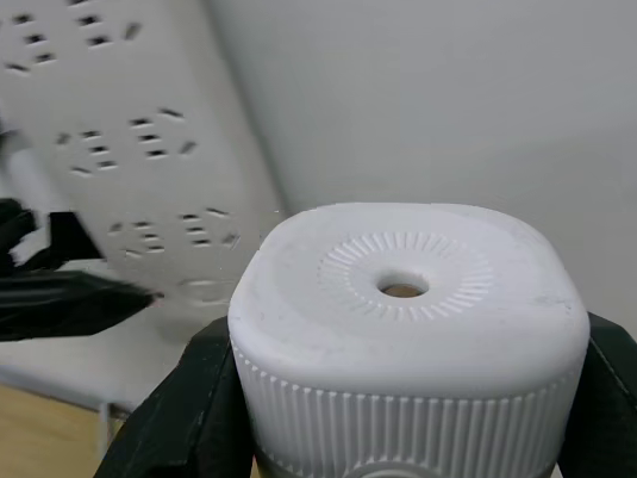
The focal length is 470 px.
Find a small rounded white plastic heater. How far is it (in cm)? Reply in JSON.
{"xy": [408, 335], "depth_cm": 6.5}
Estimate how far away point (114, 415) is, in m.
0.441
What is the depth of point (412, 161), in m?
0.186
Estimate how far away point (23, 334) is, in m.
0.193
